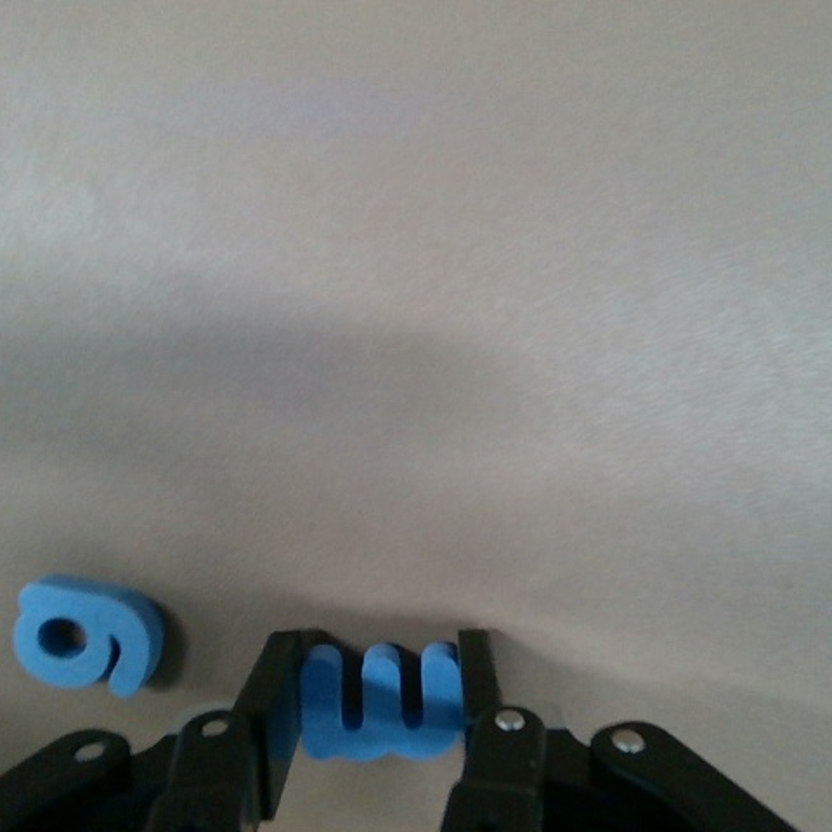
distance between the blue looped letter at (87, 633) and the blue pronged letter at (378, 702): 6.9 cm
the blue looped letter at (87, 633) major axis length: 3.4 cm
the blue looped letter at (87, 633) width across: 2.4 cm
